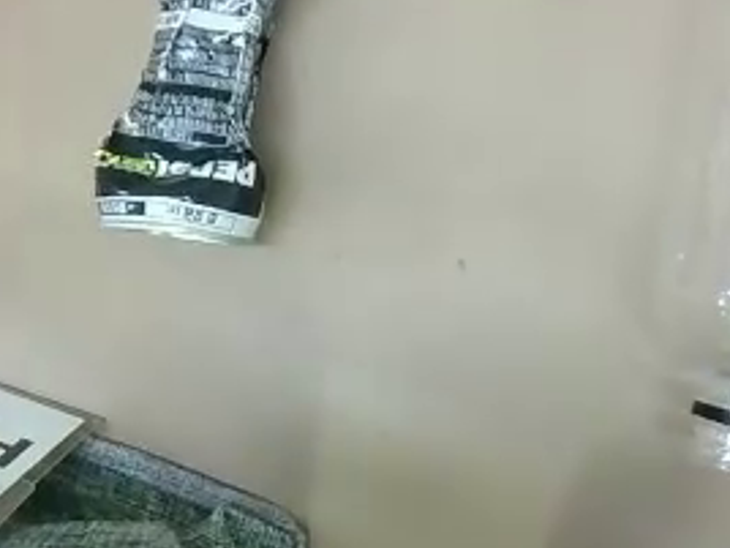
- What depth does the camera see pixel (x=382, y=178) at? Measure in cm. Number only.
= 34.8
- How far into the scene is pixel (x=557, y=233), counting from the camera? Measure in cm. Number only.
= 34.0
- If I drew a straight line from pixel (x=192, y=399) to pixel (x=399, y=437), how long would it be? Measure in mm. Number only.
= 77
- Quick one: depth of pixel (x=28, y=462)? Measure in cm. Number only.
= 31.6
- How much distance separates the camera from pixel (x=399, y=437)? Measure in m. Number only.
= 0.344
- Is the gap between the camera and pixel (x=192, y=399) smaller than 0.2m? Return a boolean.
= false
